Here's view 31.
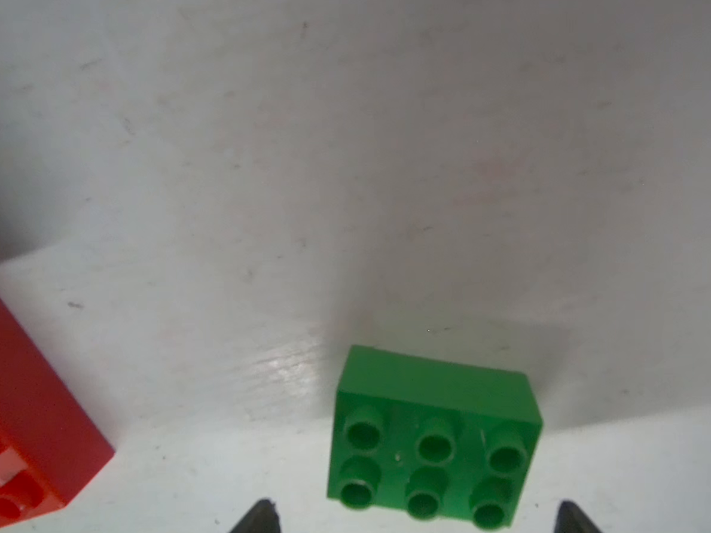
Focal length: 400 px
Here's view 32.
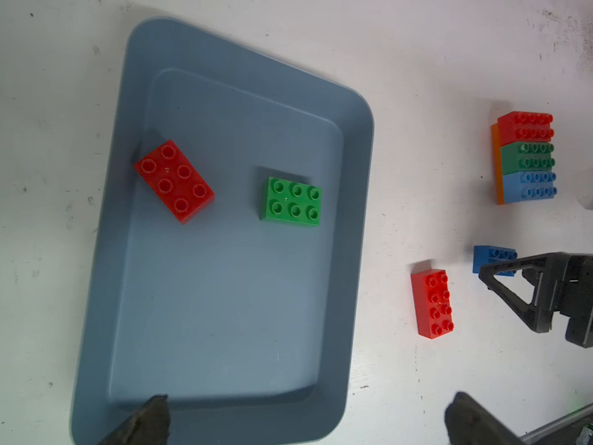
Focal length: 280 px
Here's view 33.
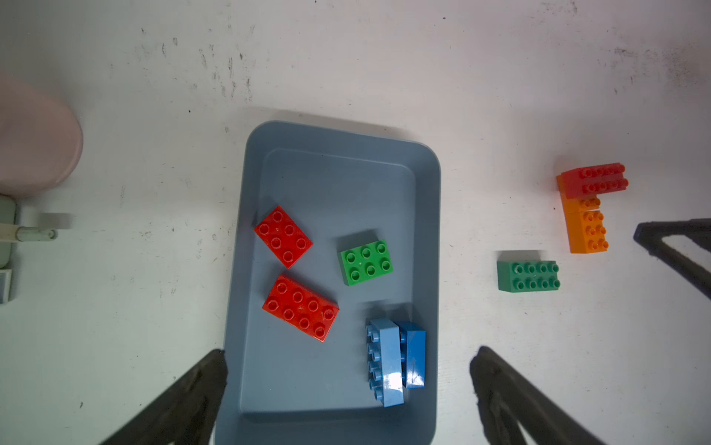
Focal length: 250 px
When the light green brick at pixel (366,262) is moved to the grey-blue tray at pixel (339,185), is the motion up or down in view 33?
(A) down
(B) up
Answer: (B)
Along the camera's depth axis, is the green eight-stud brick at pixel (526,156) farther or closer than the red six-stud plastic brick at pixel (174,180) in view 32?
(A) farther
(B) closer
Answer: (A)
